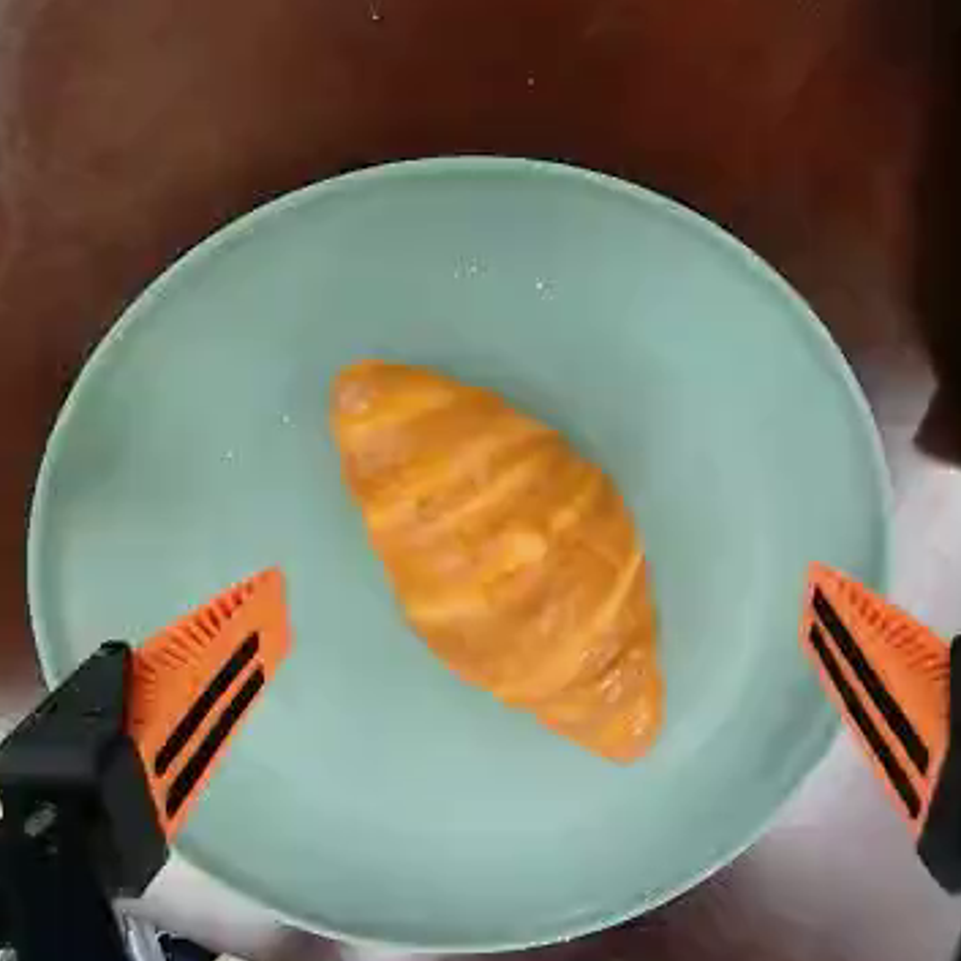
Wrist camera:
Estimate the true distance between the pale green plate at pixel (385, 804) and the croissant at pixel (505, 537). Roughly is fine.
Answer:
124 mm
At what distance from the camera does the pale green plate at pixel (385, 804) appear? Roughly is fine.
Answer:
221 mm
Checking: how far is the croissant at pixel (505, 537) from my camera right now? Roughly is fine.
Answer:
162 mm
